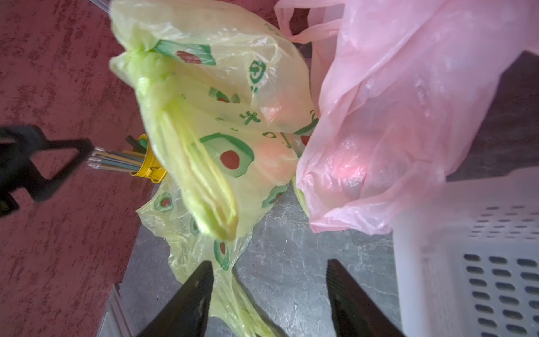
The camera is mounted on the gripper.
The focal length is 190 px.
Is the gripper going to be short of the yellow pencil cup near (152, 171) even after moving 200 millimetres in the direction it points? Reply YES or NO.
YES
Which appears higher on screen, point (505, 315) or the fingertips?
In the image, the fingertips appear higher than point (505, 315).
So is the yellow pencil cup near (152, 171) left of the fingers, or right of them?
Left!
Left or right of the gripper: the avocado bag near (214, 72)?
Easy: left.
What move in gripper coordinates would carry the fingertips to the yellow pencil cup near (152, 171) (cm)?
Move 25.8 centimetres left, 11.3 centimetres down and 30.8 centimetres forward.
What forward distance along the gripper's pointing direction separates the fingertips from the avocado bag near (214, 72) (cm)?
About 11.4 centimetres, forward only.
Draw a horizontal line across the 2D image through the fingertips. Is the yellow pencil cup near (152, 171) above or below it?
The yellow pencil cup near (152, 171) appears above the fingertips in the 2D image.
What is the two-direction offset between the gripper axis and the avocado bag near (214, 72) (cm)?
The sideways and vertical offset from the gripper's axis to the avocado bag near (214, 72) is 4.6 centimetres left and 8.2 centimetres up.
